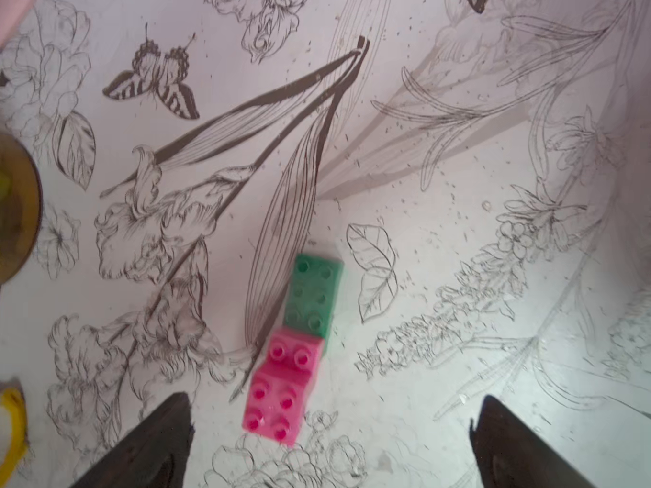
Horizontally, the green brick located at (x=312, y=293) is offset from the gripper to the left.
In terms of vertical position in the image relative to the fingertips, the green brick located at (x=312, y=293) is further up.
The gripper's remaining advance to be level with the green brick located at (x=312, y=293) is 11 centimeters.
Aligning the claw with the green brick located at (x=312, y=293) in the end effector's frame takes 1 centimeter left and 4 centimeters down.
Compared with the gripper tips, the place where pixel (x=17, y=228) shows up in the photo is higher.
